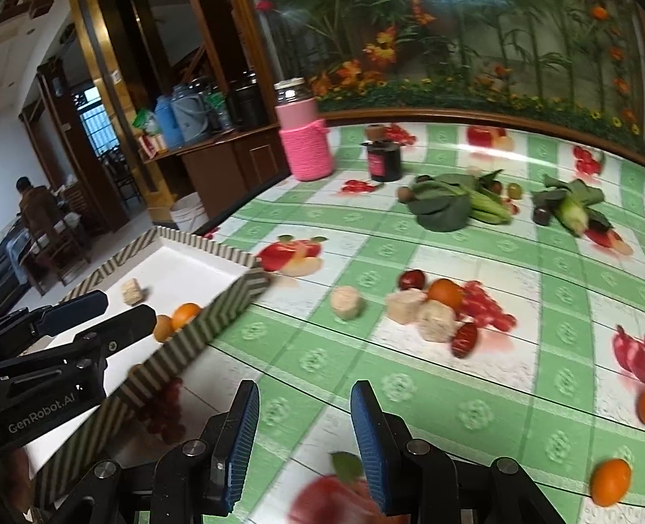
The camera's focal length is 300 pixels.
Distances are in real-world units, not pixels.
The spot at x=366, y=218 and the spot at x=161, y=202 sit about 215.8 centimeters from each other.
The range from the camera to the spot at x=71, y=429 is 18.3 centimeters.
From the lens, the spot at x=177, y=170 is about 195.1 centimeters away.
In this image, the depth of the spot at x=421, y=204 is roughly 37.5 centimeters.
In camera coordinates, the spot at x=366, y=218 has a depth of 39.0 centimeters.
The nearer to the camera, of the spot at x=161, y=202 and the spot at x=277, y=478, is the spot at x=277, y=478.
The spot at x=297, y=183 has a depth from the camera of 54.4 centimeters.
